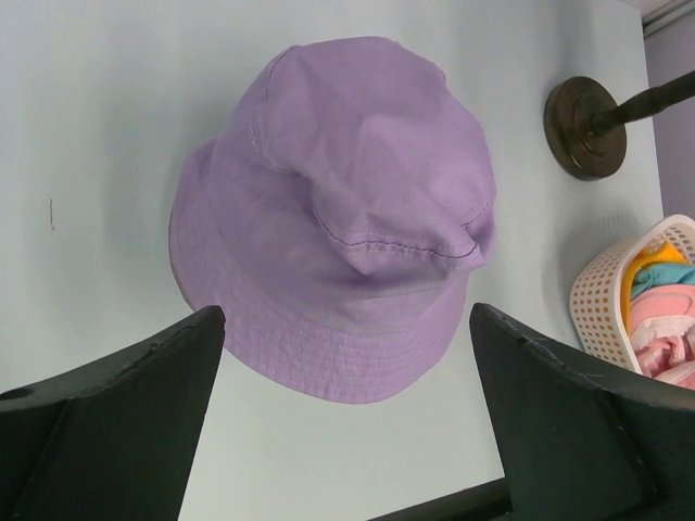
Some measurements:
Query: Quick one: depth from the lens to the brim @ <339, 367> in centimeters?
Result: 26.0 centimeters
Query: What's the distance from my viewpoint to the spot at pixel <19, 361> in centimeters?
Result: 32.5 centimeters
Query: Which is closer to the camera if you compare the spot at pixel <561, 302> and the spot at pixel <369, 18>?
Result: The spot at pixel <369, 18>
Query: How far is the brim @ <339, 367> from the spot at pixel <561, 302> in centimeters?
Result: 44.3 centimeters
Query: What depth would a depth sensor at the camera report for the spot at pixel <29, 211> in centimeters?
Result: 33.8 centimeters
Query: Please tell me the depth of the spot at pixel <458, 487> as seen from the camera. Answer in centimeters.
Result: 48.0 centimeters
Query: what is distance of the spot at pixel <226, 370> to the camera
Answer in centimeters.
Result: 38.7 centimeters
